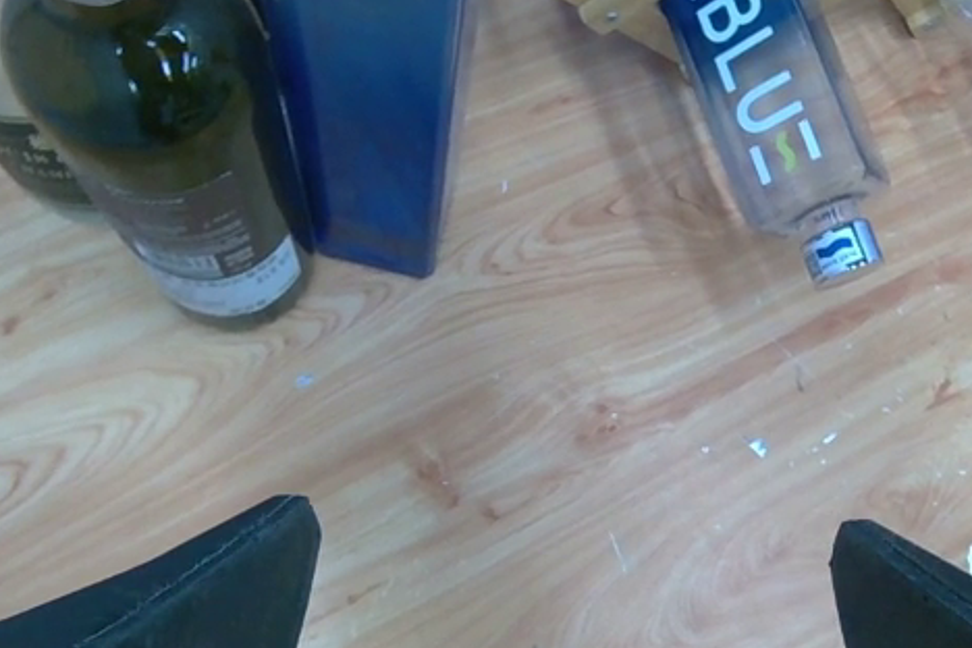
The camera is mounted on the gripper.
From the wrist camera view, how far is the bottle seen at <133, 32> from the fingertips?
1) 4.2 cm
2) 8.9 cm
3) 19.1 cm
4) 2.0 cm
3

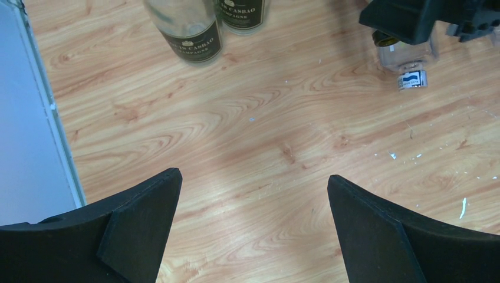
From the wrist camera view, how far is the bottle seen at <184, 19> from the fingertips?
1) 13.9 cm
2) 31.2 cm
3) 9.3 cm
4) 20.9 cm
4

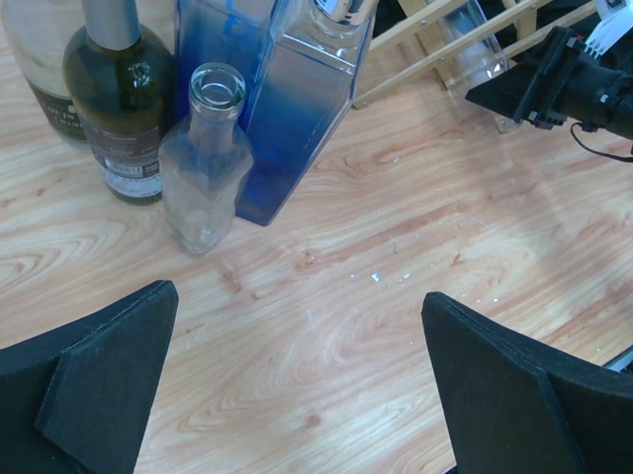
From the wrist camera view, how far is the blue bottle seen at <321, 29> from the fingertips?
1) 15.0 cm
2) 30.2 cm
1

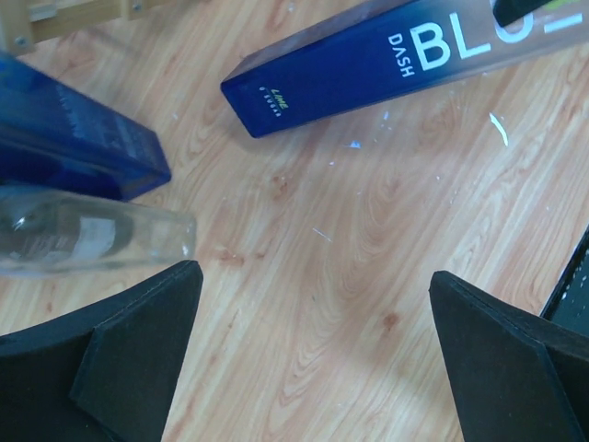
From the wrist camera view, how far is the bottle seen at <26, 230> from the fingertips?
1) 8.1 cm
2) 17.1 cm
2

